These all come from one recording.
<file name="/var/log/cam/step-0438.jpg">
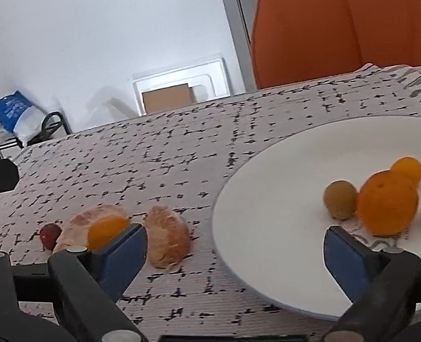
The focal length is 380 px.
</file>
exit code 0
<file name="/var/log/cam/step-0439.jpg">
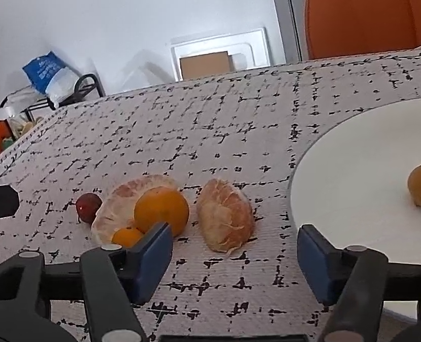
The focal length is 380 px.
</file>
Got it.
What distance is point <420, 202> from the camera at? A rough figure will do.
Approximately 21cm
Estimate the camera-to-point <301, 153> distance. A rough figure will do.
Approximately 31cm
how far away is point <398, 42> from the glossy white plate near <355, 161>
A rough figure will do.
Approximately 56cm
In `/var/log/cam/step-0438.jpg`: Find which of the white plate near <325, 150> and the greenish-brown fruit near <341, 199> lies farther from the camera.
The white plate
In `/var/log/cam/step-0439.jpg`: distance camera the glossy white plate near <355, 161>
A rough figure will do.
Approximately 25cm
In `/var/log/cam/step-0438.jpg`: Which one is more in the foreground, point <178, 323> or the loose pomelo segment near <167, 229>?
Point <178, 323>
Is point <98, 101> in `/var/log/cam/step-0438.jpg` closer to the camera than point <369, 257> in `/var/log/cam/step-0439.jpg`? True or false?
False
